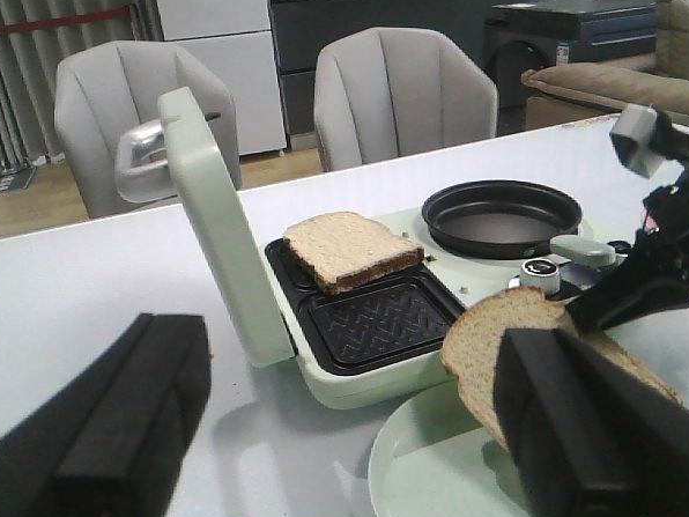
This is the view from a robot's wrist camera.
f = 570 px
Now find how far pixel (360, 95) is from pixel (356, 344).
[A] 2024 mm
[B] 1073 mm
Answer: B
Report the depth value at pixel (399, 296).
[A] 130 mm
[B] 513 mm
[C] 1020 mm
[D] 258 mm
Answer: B
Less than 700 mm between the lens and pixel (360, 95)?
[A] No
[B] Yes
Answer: A
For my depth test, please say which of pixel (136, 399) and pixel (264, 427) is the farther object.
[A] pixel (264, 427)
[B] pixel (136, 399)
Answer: A
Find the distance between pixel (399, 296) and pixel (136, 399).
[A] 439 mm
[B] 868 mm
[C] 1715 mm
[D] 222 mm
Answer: A
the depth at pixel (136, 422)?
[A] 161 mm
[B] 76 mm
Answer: B
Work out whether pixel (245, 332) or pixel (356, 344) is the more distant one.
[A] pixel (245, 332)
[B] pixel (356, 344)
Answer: B
